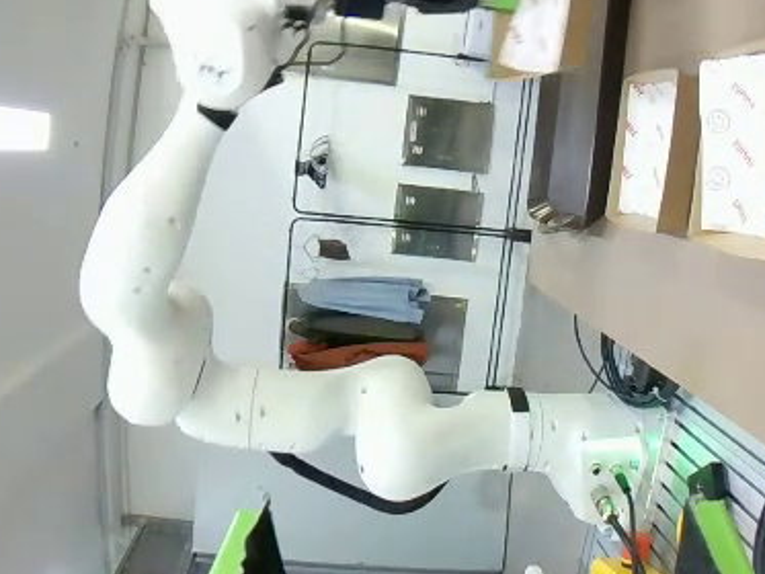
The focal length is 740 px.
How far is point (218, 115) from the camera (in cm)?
72.6
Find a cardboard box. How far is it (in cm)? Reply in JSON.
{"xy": [671, 162], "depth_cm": 60.4}
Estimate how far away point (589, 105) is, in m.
0.882
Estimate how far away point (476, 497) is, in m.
4.390
